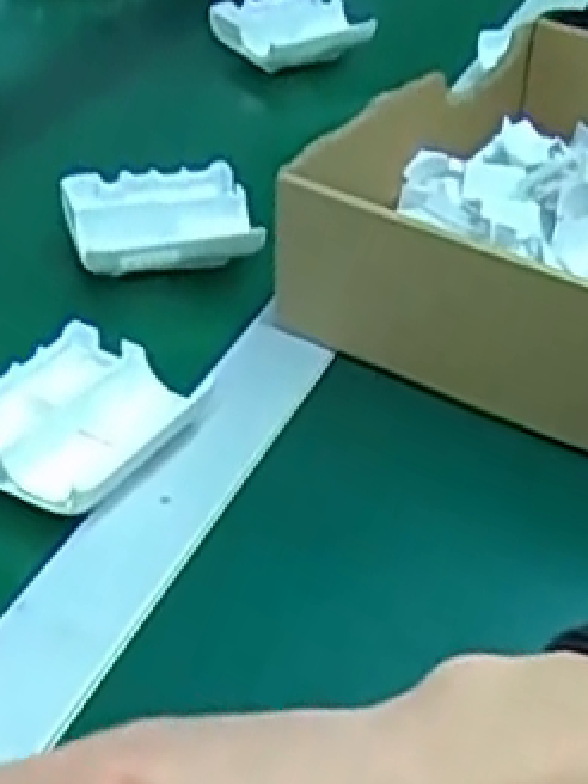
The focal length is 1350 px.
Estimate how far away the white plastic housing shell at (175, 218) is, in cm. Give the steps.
Opposite edges: (74, 248), (266, 231)
Physical size ≈ 8.9 cm
Size in pixels = √((266 − 74)² + (248 − 231)²) = 193 px
Distance from the camera = focal length × physical size / size in pixels = 1350 × 8.9 / 193 = 62.3 cm
